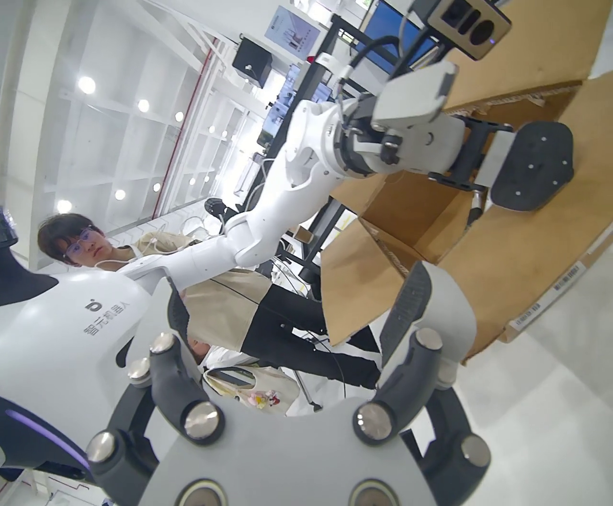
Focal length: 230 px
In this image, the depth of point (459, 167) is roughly 17.2 centimeters.
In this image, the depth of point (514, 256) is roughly 16.8 centimeters.
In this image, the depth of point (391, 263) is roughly 30.7 centimeters.
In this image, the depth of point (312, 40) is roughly 249.3 centimeters.
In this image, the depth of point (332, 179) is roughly 28.3 centimeters.
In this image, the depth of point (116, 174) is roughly 399.2 centimeters.
